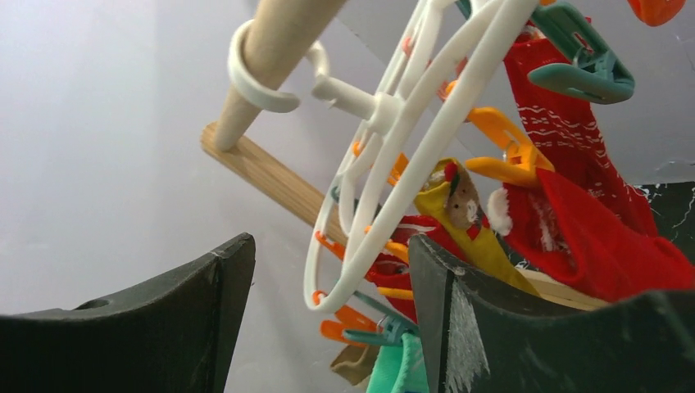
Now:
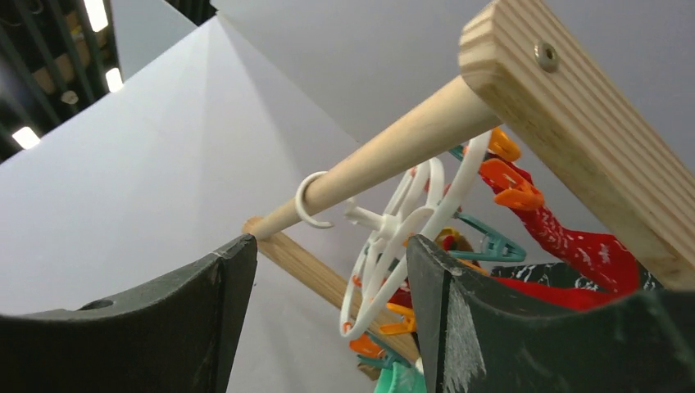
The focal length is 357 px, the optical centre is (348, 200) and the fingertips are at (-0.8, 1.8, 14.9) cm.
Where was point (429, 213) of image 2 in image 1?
[444, 88]
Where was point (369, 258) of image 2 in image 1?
[355, 169]
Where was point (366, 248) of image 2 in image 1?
[353, 150]
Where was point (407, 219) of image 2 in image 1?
[411, 95]
